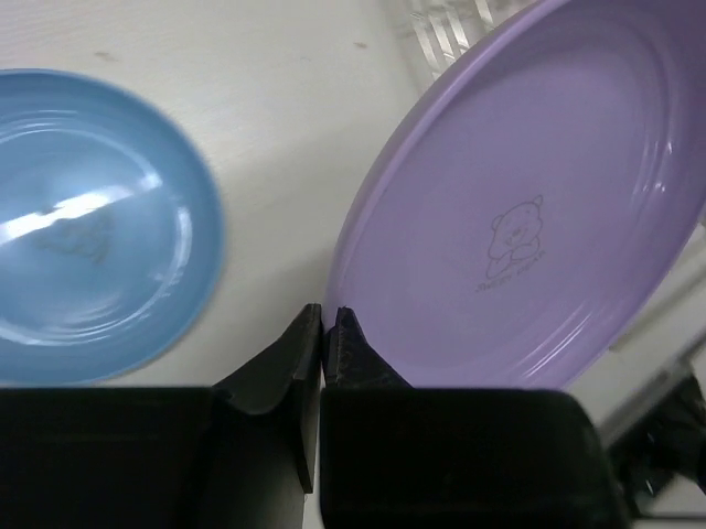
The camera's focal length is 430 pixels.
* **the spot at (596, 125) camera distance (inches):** 6.7
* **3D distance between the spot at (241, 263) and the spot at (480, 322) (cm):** 20.3
